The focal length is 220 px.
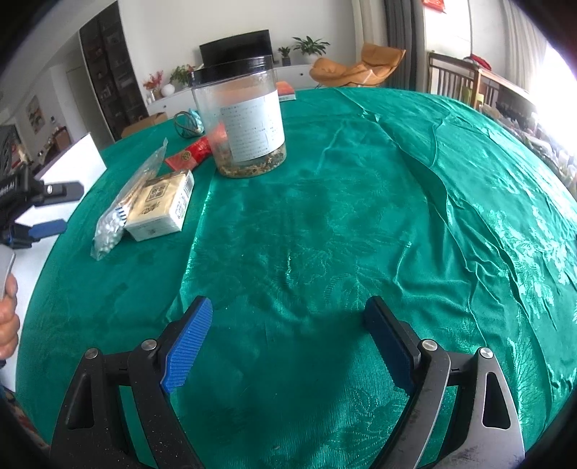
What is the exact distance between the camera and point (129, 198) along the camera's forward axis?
17.9 cm

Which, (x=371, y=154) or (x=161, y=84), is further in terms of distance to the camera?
(x=161, y=84)

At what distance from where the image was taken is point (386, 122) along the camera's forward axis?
0.958ft

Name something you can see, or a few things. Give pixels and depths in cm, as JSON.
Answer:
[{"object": "tan tissue pack", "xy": [160, 205], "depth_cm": 17.5}, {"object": "black lid", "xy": [231, 71], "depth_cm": 14.7}, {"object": "bag", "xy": [122, 209], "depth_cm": 16.9}, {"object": "red packet", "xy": [189, 154], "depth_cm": 24.6}]

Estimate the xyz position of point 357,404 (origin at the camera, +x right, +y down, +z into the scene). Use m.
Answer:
(0.035, 0.082, 0.084)

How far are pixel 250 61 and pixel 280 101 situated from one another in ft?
0.997

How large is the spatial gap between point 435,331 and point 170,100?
335.1cm

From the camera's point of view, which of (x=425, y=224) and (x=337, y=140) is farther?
(x=337, y=140)

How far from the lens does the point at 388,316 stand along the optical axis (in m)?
0.088

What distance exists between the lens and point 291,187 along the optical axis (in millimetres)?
205

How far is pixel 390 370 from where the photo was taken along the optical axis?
73mm

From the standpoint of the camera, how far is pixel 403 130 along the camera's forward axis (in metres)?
0.272

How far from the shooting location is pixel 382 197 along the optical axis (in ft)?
0.591

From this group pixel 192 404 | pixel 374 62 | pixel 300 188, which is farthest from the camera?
pixel 374 62

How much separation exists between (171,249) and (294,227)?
0.106 meters

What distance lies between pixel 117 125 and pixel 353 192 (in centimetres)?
392.1

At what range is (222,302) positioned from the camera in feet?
0.441

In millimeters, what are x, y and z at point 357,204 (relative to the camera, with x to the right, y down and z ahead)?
(59, -28, 178)
